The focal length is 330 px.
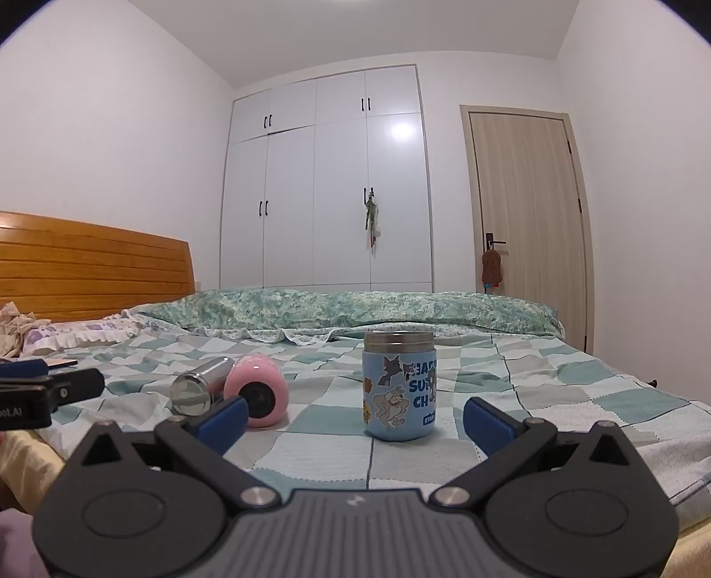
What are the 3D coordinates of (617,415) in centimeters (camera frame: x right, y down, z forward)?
(30.2, 11.0, 28.6)

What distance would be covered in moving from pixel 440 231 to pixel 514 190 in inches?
25.48

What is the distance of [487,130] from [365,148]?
3.108ft

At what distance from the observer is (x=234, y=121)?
2.501 meters

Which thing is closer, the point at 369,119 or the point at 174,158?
the point at 174,158

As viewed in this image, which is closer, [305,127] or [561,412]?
[561,412]

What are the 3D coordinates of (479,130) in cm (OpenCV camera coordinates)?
(90.7, -142.7, 206.3)

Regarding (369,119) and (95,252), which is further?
(369,119)

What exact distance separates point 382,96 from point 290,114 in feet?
2.586

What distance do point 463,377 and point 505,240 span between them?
186.8 centimetres

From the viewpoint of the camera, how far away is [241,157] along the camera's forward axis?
2.502m

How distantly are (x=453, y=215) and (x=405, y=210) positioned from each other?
0.339m

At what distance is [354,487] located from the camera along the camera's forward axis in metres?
0.233

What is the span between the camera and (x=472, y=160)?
209.8 cm

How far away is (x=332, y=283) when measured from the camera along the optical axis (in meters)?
2.388

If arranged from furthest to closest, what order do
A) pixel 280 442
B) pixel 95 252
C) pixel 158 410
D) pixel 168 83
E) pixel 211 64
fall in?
1. pixel 211 64
2. pixel 168 83
3. pixel 95 252
4. pixel 158 410
5. pixel 280 442

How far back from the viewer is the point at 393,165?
7.323 ft

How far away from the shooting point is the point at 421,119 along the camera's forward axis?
215.4cm

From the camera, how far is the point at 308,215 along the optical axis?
239.8cm

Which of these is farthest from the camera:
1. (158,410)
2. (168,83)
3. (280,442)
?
(168,83)

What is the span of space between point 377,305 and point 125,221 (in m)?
1.634

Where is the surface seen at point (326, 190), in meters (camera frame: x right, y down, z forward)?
(-0.244, -0.979, 2.355)

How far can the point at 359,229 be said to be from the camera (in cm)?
231.9
